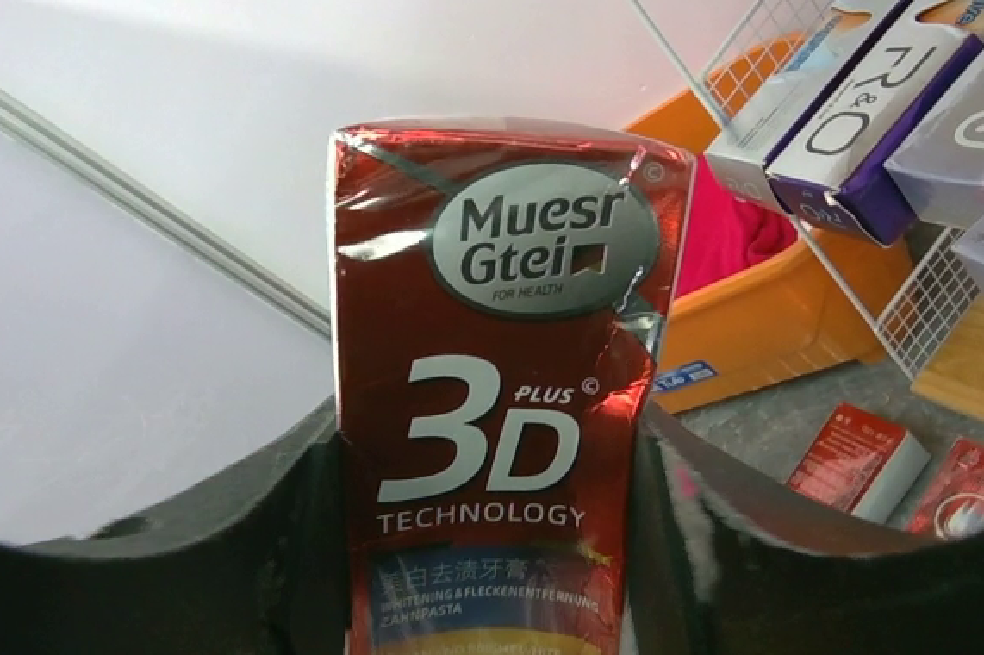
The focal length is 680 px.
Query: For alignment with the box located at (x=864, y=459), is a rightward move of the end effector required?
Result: yes
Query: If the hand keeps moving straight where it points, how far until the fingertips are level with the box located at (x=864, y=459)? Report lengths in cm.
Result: about 13.4 cm
